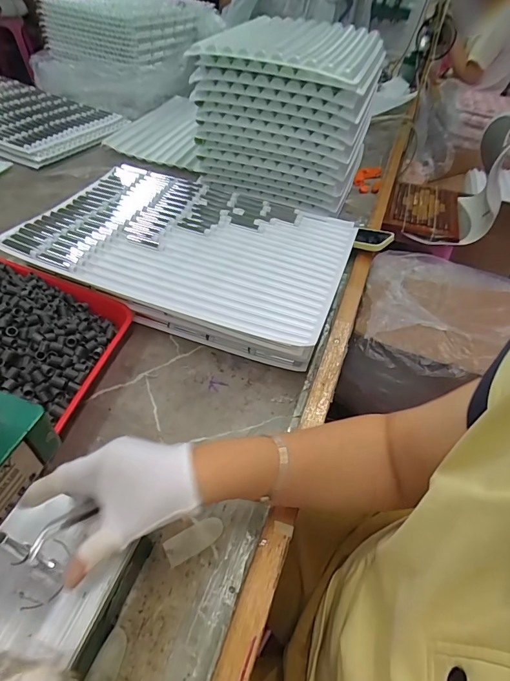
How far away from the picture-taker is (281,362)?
537 mm

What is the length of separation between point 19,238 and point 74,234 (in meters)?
0.08

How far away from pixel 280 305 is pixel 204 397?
16.2 cm

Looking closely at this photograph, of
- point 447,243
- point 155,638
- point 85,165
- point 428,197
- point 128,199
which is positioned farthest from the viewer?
point 428,197

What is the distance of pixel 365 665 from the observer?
263mm

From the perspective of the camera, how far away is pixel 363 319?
2.972 ft

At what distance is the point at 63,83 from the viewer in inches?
45.12

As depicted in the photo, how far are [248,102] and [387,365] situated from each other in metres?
0.62

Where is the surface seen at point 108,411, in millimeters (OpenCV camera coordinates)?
(-187, 91, 478)

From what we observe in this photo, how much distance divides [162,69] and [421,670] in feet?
4.67

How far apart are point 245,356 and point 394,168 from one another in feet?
2.77

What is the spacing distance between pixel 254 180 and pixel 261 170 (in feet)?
0.09

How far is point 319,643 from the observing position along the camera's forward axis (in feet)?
1.25

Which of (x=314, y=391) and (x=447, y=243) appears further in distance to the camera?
(x=447, y=243)

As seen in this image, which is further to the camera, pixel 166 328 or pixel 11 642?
pixel 166 328

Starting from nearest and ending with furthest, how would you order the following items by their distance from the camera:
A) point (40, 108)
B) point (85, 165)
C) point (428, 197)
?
point (85, 165), point (40, 108), point (428, 197)

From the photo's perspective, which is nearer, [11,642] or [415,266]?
[11,642]

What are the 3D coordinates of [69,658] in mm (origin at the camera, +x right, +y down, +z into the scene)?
(-139, 238, 283)

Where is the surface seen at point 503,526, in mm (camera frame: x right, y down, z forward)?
(127, 95, 192)

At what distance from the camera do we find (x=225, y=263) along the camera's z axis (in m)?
0.58

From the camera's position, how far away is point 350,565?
39.4 centimetres

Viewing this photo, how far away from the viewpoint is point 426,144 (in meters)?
1.78

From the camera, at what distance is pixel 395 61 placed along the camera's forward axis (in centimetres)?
164.0
